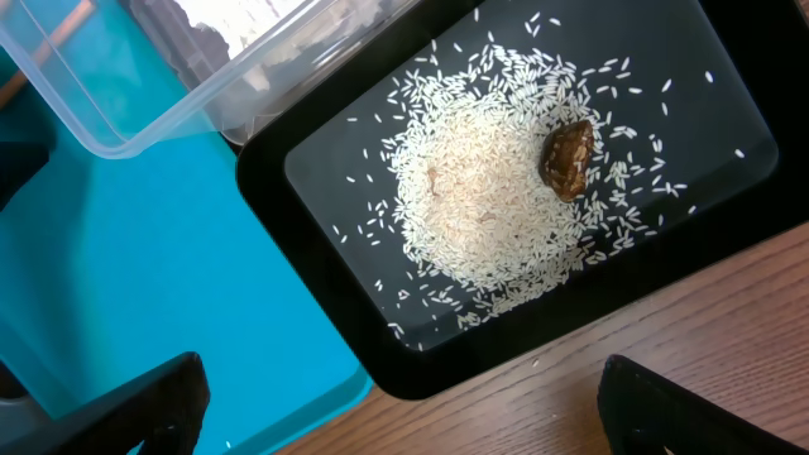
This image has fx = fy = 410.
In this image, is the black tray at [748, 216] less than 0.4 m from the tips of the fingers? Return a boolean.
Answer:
True
